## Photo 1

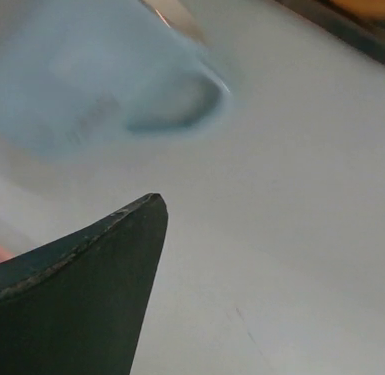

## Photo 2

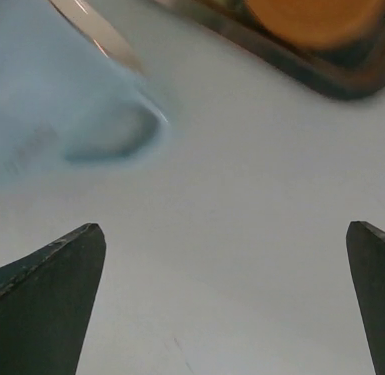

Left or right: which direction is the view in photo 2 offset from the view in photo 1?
Right
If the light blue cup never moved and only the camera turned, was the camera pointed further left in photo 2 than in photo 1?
No
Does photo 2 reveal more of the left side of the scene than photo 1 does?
No
